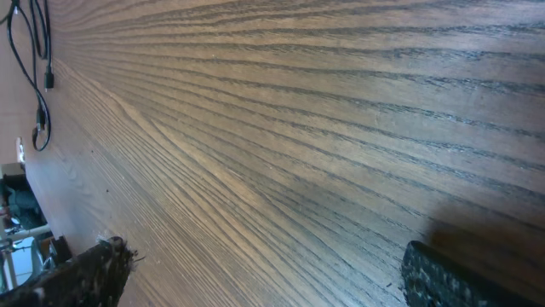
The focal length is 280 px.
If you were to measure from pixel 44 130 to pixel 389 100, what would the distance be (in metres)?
0.671

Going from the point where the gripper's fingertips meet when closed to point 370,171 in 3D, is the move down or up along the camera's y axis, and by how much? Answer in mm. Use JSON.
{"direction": "up", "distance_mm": 27}

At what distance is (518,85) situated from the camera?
0.263ft

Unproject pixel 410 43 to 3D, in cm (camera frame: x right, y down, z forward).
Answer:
(5.0, -3.9, 9.8)

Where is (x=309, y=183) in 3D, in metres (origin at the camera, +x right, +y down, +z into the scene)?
(0.019, 0.015, 0.135)

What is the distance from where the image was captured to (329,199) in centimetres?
12.8

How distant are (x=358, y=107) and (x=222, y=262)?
5.56 inches

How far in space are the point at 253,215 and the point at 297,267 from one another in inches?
1.52

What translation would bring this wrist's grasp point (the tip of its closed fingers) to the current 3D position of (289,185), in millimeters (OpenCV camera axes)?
(10, -18, 48)

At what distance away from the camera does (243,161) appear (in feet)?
0.540

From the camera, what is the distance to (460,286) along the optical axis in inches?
2.72

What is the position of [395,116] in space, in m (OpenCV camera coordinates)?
(0.047, -0.014, 0.104)

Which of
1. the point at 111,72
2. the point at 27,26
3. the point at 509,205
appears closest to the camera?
the point at 509,205

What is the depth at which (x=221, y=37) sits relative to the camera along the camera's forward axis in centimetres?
16.3

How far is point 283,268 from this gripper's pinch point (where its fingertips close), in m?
0.066

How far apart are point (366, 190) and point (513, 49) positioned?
6.6cm

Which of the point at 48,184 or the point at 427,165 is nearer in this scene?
the point at 427,165

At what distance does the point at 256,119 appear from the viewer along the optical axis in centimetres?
15.3

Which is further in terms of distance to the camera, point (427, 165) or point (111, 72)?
point (111, 72)

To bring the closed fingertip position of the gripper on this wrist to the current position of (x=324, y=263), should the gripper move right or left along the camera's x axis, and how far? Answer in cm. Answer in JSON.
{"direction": "right", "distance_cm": 2.7}

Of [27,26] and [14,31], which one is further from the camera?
[14,31]

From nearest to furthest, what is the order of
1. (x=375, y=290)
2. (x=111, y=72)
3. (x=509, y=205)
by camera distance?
(x=509, y=205) < (x=375, y=290) < (x=111, y=72)

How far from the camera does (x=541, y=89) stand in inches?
3.04

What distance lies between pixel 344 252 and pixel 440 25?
9.8cm

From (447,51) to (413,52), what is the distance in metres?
0.011

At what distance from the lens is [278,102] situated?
141 mm

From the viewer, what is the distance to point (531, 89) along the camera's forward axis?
7.8 cm
